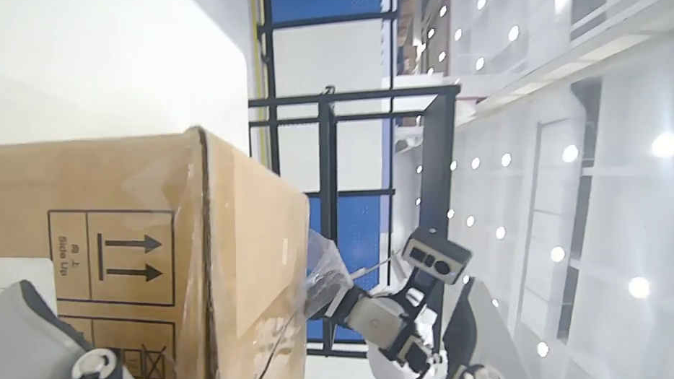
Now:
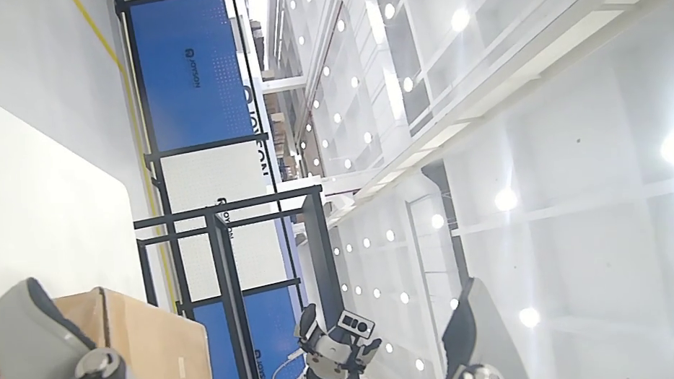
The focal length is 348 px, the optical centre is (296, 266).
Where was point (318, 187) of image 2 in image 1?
[454, 88]
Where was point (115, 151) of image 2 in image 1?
[227, 18]
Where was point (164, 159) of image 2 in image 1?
[276, 32]
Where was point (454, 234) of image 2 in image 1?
[585, 173]
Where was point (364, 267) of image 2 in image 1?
[465, 190]
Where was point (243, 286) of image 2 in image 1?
[339, 187]
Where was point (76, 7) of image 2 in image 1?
out of view
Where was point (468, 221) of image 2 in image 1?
[608, 161]
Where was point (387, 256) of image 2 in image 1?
[494, 183]
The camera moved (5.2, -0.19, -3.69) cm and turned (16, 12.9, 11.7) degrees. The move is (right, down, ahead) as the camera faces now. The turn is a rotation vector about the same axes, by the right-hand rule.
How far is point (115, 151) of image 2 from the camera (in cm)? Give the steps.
Same point in image 1: (227, 18)
Lens distortion: too large to triangulate
Depth by eye ≈ 243.8 cm
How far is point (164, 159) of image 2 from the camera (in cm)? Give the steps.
Same point in image 1: (276, 32)
Lens distortion: small
Without the rotation = (276, 32) rotated by (-16, -12.9, -11.7) degrees = (168, 161)
Disparity in x = 168 - 164 = 4 px, too small to triangulate
Depth by eye ≈ 312.7 cm
